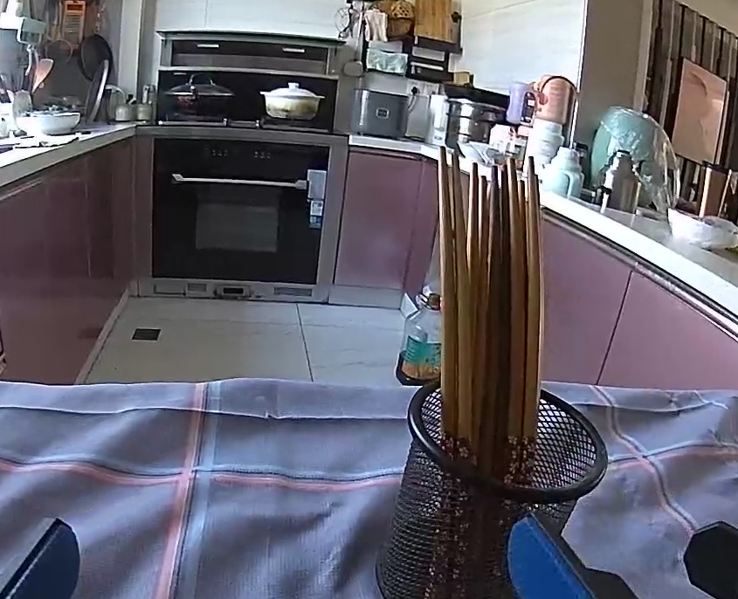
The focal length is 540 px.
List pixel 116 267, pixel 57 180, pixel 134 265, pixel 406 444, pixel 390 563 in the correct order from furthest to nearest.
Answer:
1. pixel 134 265
2. pixel 116 267
3. pixel 57 180
4. pixel 406 444
5. pixel 390 563

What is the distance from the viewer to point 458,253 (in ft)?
0.833

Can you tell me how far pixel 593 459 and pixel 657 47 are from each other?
3887 mm

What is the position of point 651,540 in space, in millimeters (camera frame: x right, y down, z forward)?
(191, 148, 291)

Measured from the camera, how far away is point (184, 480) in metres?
0.281

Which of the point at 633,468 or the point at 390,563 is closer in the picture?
the point at 390,563

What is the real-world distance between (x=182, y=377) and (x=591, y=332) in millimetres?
1343

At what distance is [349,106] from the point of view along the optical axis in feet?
8.746

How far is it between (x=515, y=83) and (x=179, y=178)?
1.434 meters

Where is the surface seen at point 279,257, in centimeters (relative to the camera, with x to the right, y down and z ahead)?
(-39.9, -19.5, 241.4)

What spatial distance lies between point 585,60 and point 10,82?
7.180 ft

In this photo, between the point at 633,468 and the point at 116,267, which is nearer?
the point at 633,468

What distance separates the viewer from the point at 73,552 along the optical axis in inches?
3.64

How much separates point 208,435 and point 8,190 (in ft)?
3.037

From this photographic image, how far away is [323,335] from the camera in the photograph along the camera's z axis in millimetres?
2227

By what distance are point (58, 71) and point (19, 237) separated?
1.638 m

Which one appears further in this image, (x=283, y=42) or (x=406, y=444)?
(x=283, y=42)

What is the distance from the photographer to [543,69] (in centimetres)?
190.3

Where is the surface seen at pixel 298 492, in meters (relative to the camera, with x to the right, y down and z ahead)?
(-0.039, 0.110, 0.293)

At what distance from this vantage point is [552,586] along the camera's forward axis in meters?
0.090

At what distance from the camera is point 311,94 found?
2.358m

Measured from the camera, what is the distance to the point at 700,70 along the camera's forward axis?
3.086 metres

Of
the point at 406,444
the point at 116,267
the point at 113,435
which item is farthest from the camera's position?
the point at 116,267
